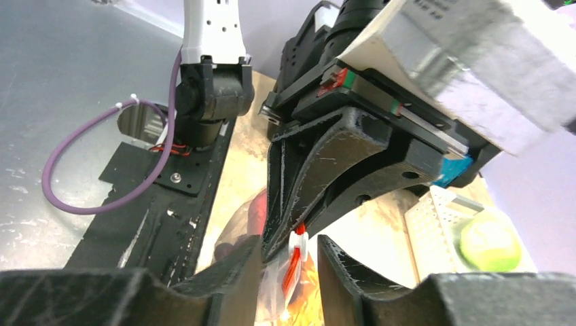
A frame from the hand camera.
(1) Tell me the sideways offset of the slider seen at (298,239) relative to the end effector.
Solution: right by 0.6 cm
